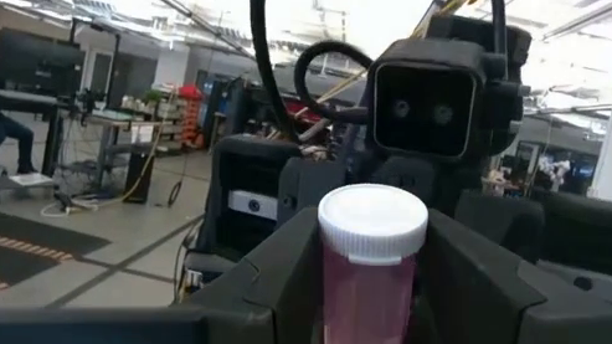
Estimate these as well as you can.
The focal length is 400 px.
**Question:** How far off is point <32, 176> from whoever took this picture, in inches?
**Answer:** 155.2 in

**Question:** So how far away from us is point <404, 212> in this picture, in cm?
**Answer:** 9.6 cm

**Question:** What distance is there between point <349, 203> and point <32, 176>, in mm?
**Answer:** 4625 mm

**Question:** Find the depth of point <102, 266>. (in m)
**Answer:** 2.904 m

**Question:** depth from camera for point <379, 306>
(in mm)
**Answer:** 96 mm

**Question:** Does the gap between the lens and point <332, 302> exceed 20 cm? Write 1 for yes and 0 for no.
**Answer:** 0

